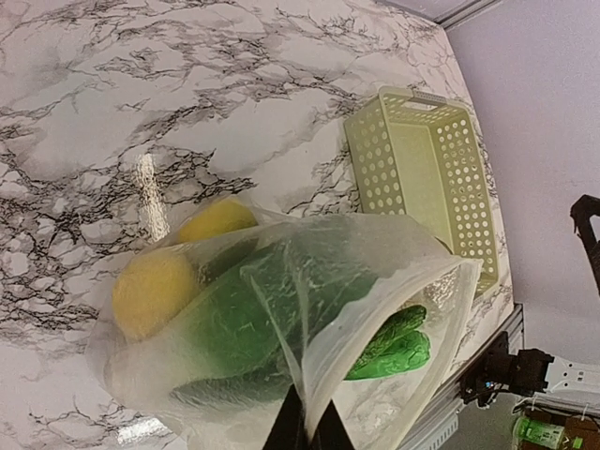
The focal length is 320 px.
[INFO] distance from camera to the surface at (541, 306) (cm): 60.2
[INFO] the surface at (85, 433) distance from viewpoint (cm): 21.2
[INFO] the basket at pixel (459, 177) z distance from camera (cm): 46.8
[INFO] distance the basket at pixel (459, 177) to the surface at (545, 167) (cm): 27.8
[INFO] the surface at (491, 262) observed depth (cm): 44.2
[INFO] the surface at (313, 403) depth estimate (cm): 7.3
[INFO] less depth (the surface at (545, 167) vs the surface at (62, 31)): surface at (62, 31)
